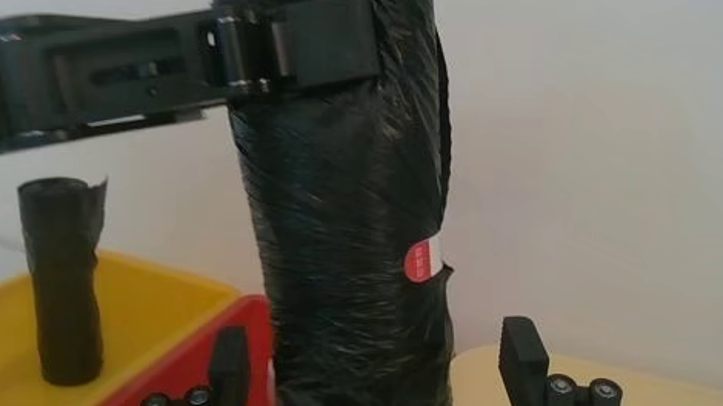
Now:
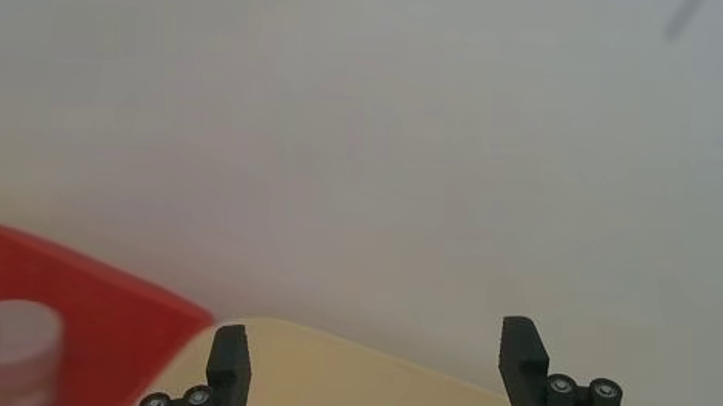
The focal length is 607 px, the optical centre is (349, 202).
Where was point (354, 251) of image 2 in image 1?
[610, 314]
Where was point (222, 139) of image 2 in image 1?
[483, 223]
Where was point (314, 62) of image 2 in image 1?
[567, 151]
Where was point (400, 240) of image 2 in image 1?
[656, 300]
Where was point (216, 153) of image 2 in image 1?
[477, 235]
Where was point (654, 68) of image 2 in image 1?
out of view
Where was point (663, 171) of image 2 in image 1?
out of view
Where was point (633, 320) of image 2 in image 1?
out of view
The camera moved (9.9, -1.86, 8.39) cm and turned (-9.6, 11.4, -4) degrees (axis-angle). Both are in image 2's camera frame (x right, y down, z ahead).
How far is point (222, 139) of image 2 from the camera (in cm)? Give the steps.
Same point in image 1: (483, 223)
Lens distortion: small
With the camera's turn undone = (483, 223) rotated by (9.6, -11.4, 4) degrees = (362, 126)
Parallax in x = 362 − 222 = 140 px
Pixels from centre = 362 − 349 = 13 px
Depth = (focal length × move right − pixels from centre × move ahead) / parallax = (607 × 9.9 − 13 × 8.39) / 140 = (6009.3 − 109.07) / 140 = 5900.23 / 140 = 42.1 cm
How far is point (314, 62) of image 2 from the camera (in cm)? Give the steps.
Same point in image 1: (567, 151)
Lens distortion: small
With the camera's turn undone = (567, 151) rotated by (9.6, -11.4, 4) degrees = (448, 62)
Parallax in x = 448 − 314 = 134 px
Pixels from centre = 448 − 349 = 99 px
Depth = (focal length × move right − pixels from centre × move ahead) / parallax = (607 × 9.9 − 99 × 8.39) / 134 = (6009.3 − 830.61) / 134 = 5178.69 / 134 = 38.6 cm
